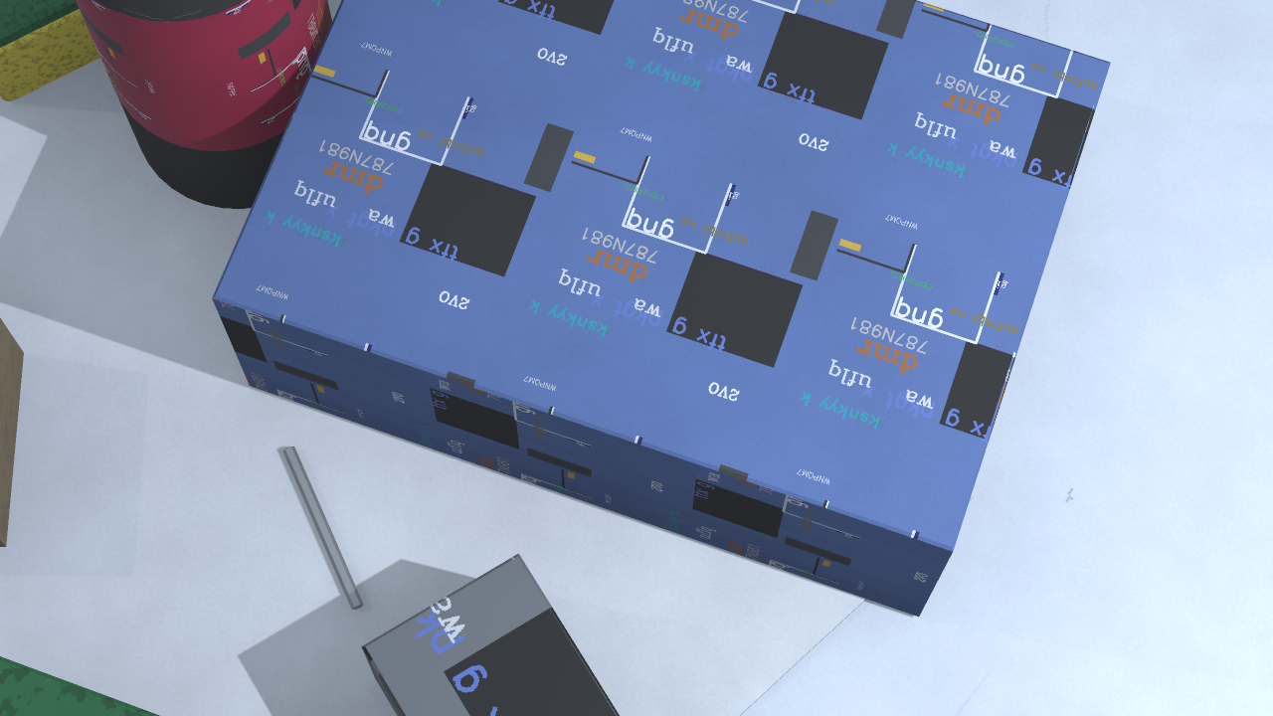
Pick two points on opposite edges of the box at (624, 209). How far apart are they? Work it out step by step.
Real span ≈ 18.8 cm
Opposite edges: (297, 100), (1019, 341)
Span in pixels = sqrt((1019 - 297)^2 + (341 - 100)^2) = 761 px
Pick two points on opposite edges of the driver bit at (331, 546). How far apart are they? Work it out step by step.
Real span ≈ 4.7 cm
Opposite edges: (288, 448), (358, 607)
Span in pixels = sqrt((358 - 288)^2 + (607 - 448)^2) = 174 px
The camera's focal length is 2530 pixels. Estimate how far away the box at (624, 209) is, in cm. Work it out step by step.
Distance from the camera = focal length * real span / span in pixels = 2530 * 18.8 / 761 = 62.5 cm
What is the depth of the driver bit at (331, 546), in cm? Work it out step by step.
Distance from the camera = focal length * real span / span in pixels = 2530 * 4.7 / 174 = 68.3 cm
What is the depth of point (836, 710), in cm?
65.5
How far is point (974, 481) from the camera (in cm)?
60.1
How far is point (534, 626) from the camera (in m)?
0.619
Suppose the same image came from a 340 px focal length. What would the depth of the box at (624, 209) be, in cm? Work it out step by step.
Distance from the camera = focal length * real span / span in pixels = 340 * 18.8 / 761 = 8.4 cm
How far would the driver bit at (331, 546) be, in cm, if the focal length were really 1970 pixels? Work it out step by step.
Distance from the camera = focal length * real span / span in pixels = 1970 * 4.7 / 174 = 53.2 cm
